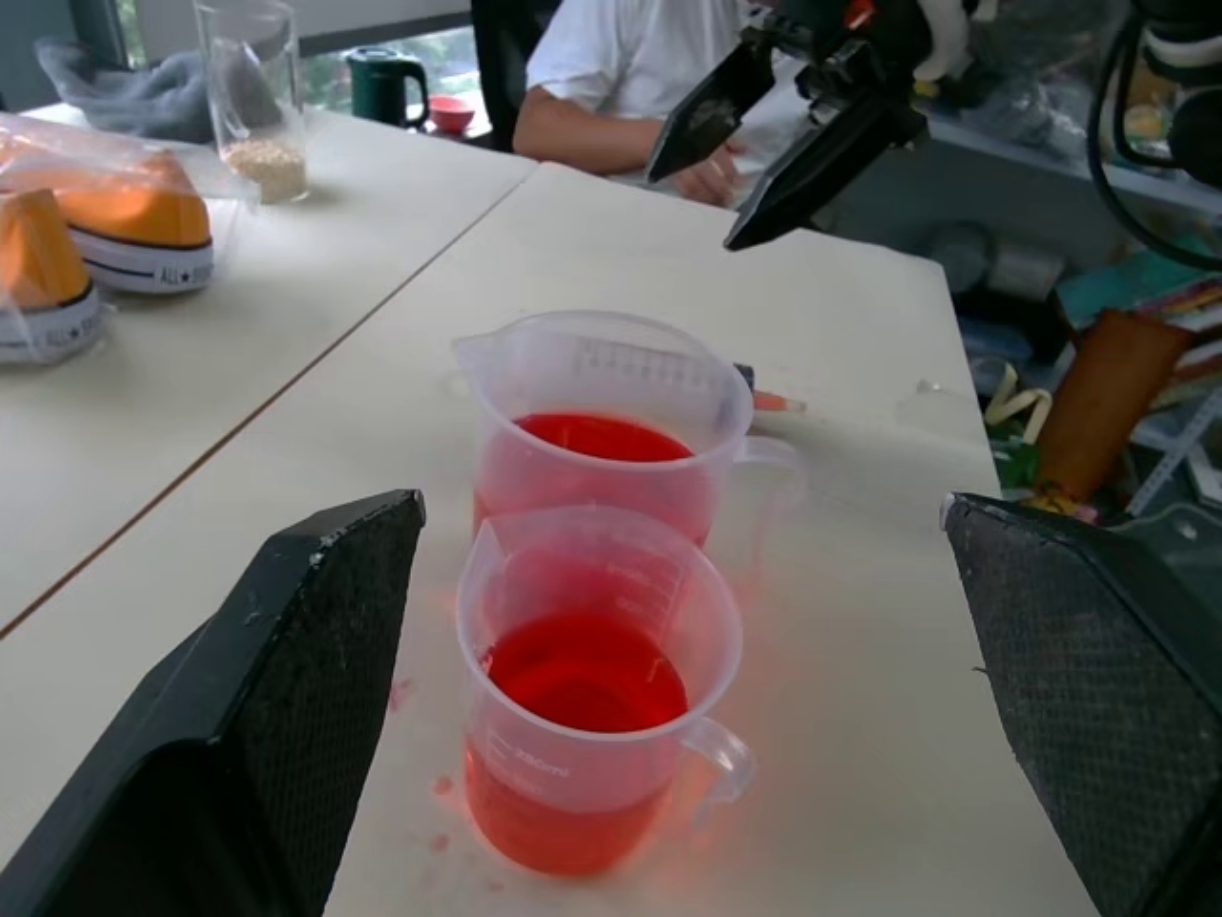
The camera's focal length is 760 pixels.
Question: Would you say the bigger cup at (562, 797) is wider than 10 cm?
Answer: No.

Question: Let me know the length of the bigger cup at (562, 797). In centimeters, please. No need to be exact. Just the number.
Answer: 11

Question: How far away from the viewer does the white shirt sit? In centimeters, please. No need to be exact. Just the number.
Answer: 91

